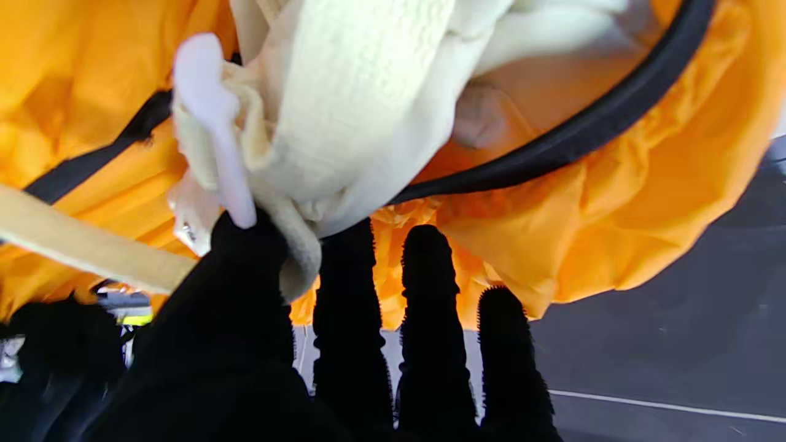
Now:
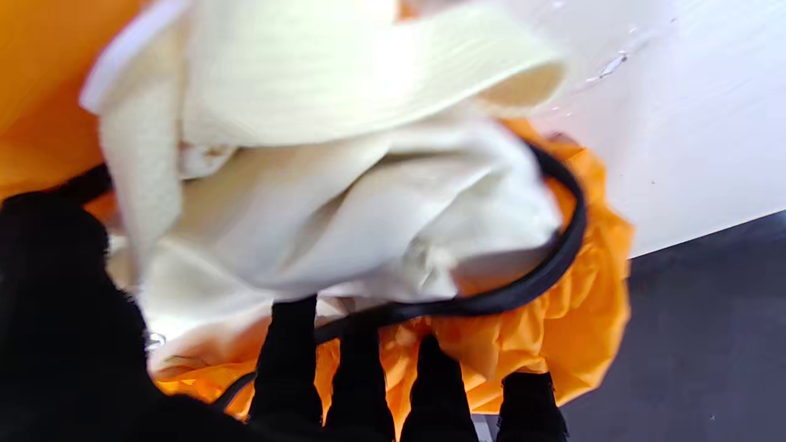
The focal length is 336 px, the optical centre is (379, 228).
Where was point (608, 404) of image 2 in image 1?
[581, 316]
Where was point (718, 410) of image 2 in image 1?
[672, 322]
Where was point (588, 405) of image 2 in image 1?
[565, 317]
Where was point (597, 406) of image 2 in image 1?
[572, 318]
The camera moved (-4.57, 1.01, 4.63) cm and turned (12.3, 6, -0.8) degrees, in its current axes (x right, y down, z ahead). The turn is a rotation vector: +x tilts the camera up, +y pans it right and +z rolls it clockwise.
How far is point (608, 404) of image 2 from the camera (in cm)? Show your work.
In image 1: (581, 316)
Lens distortion: small
Without the rotation = (581, 316) rotated by (-12.3, -6, 0.8) degrees = (548, 394)
Disparity in x = 548 - 608 = -60 px
Pixels from centre = 548 - 379 = 169 px
Depth = (focal length * move right - pixels from centre * move ahead) / disparity = (336 * (-4.57) - 169 * 4.63) / (-60) = (-1535.52 - 782.47) / (-60) = -2317.99 / (-60) = 38.6 cm
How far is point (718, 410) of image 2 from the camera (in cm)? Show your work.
In image 1: (672, 322)
Lens distortion: too large to triangulate
Depth by eye ≈ 31.1 cm
